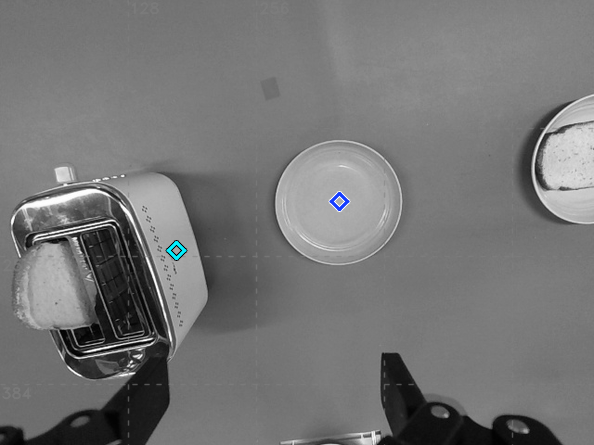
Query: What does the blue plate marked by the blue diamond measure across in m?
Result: About 0.202 m.
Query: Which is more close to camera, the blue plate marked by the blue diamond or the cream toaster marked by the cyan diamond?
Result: The cream toaster is nearer.
